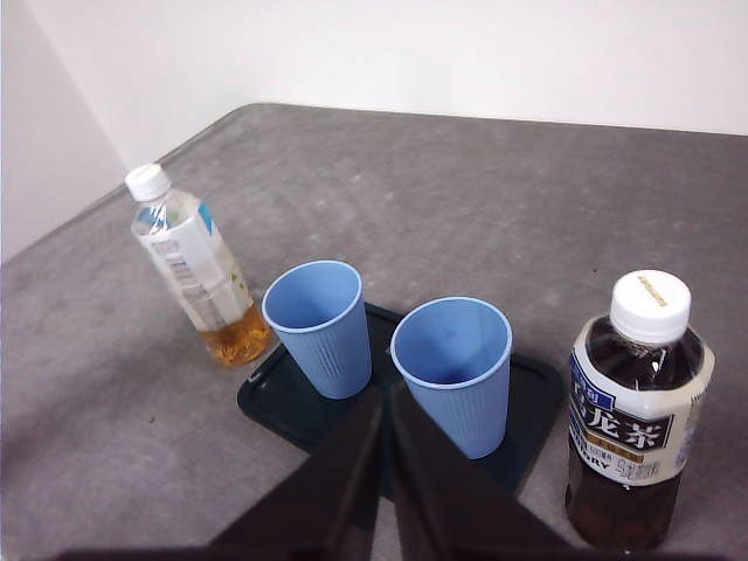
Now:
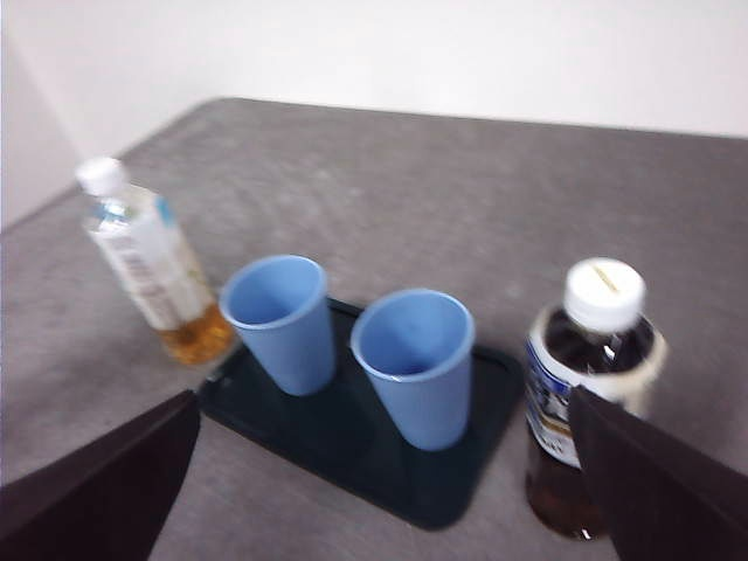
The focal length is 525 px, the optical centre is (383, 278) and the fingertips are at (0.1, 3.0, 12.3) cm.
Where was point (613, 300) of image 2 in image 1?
[660, 313]
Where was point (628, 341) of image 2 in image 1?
[675, 355]
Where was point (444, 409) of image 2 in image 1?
[483, 418]
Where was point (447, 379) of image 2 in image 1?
[486, 388]
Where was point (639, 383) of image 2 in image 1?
[687, 399]
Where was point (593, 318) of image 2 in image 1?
[639, 331]
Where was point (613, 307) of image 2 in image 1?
[660, 320]
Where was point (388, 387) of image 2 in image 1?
[427, 394]
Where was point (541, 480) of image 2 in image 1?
[582, 495]
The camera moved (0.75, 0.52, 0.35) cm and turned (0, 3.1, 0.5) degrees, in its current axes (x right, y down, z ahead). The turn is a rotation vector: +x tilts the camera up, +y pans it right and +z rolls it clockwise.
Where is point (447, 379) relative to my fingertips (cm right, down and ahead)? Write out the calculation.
In image 1: (486, 388)
Lens distortion: small
Corrected for the turn = (486, 388) rotated by (0, -3.1, -0.5) degrees = (458, 386)
Parallax in x = 458 - 447 = 11 px
Pixels from centre = 458 - 383 = 75 px
Depth = (focal length * move right - pixels from centre * move ahead) / parallax = (525 * 0.75 - 75 * 0.35) / 11 = (393.75 - 26.25) / 11 = 367.5 / 11 = 33.4 cm
Right of the camera = (x - centre x) * depth / focal length = (447 - 383) * 33.4 / 525 = 4.1 cm
Down from the camera = (y - centre y) * depth / focal length = (379 - 278) * 33.4 / 525 = 6.4 cm
Offset = (right, down, depth) - fingertips = (4.1, 6.4, 33.4) - (0.1, 3.0, 12.3) = (4.0, 3.4, 21.1) cm
Is that point where the fingertips would close? no
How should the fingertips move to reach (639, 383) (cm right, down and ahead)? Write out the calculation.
In image 1: (687, 399)
Lens distortion: small
Corrected for the turn = (687, 399) rotated by (0, -3.1, -0.5) degrees = (651, 393)
Parallax in x = 651 - 639 = 12 px
Pixels from centre = 651 - 383 = 268 px
Depth = (focal length * move right - pixels from centre * move ahead) / parallax = (525 * 0.75 - 268 * 0.35) / 12 = (393.75 - 93.8) / 12 = 299.95 / 12 = 25.0 cm
Right of the camera = (x - centre x) * depth / focal length = (639 - 383) * 25.0 / 525 = 12.2 cm
Down from the camera = (y - centre y) * depth / focal length = (383 - 278) * 25.0 / 525 = 5.0 cm
Offset = (right, down, depth) - fingertips = (12.2, 5.0, 25.0) - (0.1, 3.0, 12.3) = (12.1, 2.0, 12.7) cm
Is that point where the fingertips would close? no
